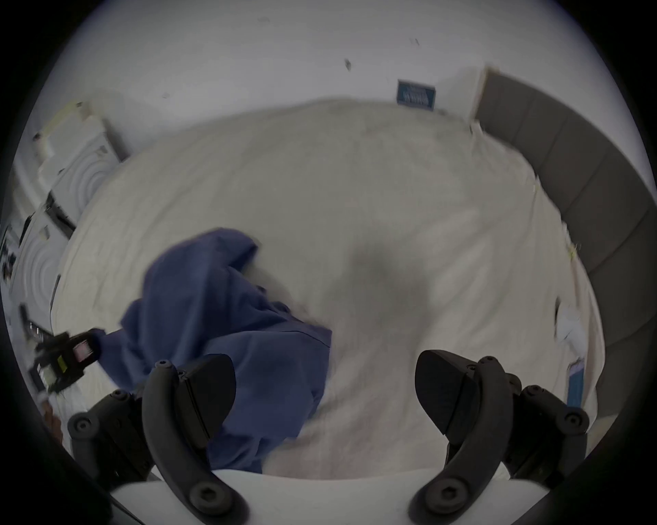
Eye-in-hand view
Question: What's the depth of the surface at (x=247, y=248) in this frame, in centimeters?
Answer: 22.2 cm

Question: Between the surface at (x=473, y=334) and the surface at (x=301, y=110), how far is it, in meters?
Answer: 0.716 m

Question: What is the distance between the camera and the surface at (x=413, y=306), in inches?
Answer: 7.4 in

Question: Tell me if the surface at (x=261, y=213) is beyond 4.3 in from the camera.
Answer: yep

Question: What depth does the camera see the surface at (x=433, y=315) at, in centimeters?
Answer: 18.2 cm

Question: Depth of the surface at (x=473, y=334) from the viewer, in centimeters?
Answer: 16.5 cm

